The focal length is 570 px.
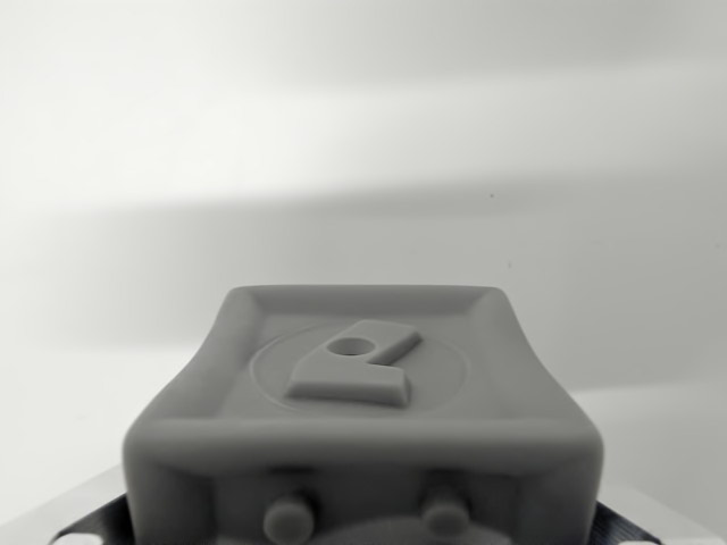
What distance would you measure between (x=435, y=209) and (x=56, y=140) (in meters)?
0.101

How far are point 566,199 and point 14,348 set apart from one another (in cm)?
16.1

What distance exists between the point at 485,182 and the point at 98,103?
102mm

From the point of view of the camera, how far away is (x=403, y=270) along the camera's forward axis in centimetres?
16.0

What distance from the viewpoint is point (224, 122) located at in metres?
0.149

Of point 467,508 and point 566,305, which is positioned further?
point 566,305

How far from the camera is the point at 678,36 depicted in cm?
14.2

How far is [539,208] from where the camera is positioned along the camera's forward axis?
155mm

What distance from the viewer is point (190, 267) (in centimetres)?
16.0

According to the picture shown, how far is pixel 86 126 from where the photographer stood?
0.149 metres

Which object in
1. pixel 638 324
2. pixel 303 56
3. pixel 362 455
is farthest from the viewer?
pixel 638 324

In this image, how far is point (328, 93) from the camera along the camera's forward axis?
5.77 inches

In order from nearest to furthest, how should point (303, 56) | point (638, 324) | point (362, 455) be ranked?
point (362, 455)
point (303, 56)
point (638, 324)

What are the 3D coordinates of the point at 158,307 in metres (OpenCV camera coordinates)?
(-0.060, 0.009, 0.163)

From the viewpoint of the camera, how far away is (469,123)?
0.486ft

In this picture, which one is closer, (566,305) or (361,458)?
(361,458)

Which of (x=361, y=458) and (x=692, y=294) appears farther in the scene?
(x=692, y=294)

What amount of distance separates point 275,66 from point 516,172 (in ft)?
0.221

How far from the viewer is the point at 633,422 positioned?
17.3 centimetres

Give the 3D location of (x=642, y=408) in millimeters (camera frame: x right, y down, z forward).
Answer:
(80, 40, 172)

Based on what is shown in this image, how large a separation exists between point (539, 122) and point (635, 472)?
111 millimetres

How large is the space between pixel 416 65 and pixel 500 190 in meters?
0.039

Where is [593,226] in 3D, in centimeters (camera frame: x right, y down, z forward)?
(6.0, -1.3, 15.6)
